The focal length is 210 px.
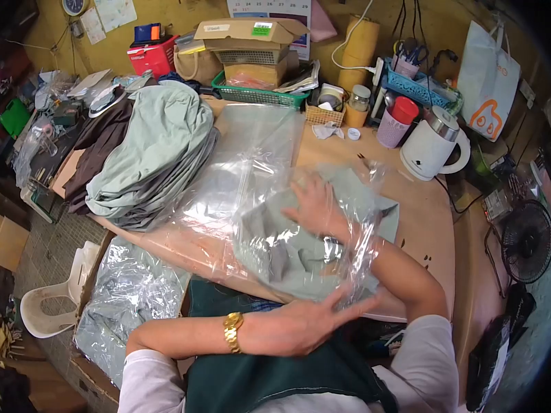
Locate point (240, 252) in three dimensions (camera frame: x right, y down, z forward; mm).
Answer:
(-54, 72, 322)

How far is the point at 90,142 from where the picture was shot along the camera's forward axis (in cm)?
47.3

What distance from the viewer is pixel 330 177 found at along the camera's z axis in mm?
429

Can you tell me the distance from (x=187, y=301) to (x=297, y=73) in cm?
86.1

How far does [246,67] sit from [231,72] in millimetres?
66

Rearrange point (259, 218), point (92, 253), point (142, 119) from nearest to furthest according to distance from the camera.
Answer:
1. point (259, 218)
2. point (142, 119)
3. point (92, 253)

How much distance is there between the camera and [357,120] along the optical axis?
62.6 centimetres

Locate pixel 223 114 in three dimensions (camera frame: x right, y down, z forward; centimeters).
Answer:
(-17.0, -31.0, 64.6)

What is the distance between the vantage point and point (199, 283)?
50.2cm

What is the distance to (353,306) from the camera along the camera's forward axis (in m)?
0.234

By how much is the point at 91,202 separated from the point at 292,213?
1.650ft

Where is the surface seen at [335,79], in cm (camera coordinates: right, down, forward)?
(24.3, -48.8, 69.2)

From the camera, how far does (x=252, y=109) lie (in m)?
0.652

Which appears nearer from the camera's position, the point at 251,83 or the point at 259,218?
the point at 259,218

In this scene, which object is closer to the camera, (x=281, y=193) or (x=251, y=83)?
(x=281, y=193)

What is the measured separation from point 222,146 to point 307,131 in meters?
0.263

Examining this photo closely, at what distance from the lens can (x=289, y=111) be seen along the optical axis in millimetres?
635

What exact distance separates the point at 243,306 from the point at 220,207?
231 mm

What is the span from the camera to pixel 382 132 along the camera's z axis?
58.9 centimetres

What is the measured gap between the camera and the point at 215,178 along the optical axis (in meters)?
0.502

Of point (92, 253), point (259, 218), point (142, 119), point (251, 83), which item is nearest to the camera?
point (259, 218)

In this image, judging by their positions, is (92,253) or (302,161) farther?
(92,253)

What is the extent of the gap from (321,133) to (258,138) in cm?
19.3
